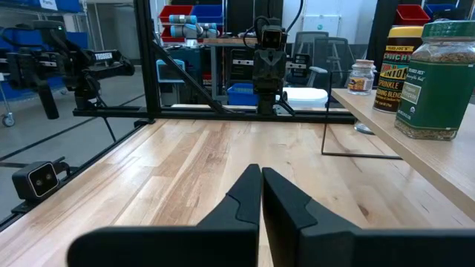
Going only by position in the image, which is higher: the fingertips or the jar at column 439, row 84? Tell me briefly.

The jar at column 439, row 84 is higher in the image.

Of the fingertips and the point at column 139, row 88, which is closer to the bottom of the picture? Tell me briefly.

The fingertips are nearer the bottom of the picture than the point at column 139, row 88.

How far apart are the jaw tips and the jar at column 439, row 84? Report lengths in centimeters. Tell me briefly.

About 21.3 cm from the jar at column 439, row 84.

